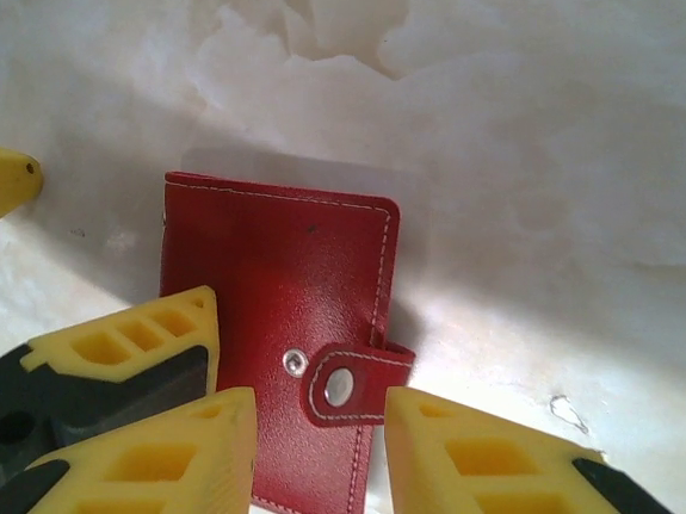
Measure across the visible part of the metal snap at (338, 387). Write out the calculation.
Actual size ~ 1.1 cm
Edges: (332, 404), (347, 369)
Apparent size = sqrt((347 - 332)**2 + (404 - 369)**2) = 38 px
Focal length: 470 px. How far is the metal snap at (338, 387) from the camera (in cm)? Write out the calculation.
Depth = focal length * actual size / apparent size = 470 * 1.1 / 38 = 13.6 cm
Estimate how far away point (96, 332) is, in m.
0.107
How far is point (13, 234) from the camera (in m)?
0.199
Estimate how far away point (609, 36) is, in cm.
11.5
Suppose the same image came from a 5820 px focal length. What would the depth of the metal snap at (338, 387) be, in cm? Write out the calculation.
Depth = focal length * actual size / apparent size = 5820 * 1.1 / 38 = 168.5 cm
